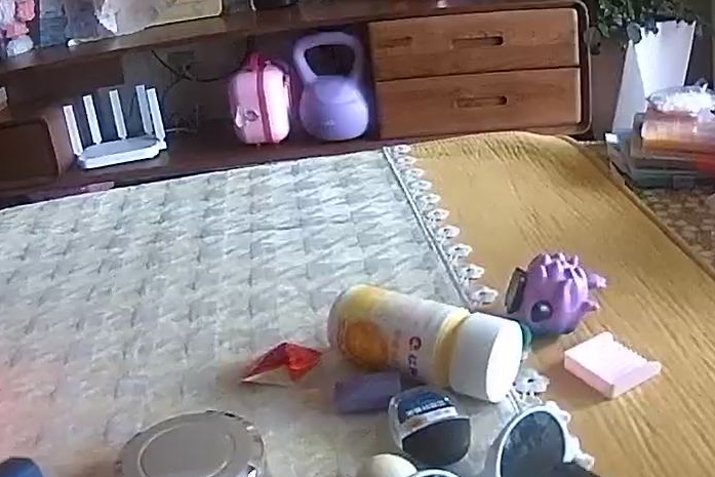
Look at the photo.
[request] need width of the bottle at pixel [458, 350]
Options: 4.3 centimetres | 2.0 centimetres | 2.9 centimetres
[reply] 4.3 centimetres
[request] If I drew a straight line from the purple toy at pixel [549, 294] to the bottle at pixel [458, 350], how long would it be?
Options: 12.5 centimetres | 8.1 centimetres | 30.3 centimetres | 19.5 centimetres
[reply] 8.1 centimetres
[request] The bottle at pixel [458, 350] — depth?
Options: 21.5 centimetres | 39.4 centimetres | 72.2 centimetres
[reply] 39.4 centimetres
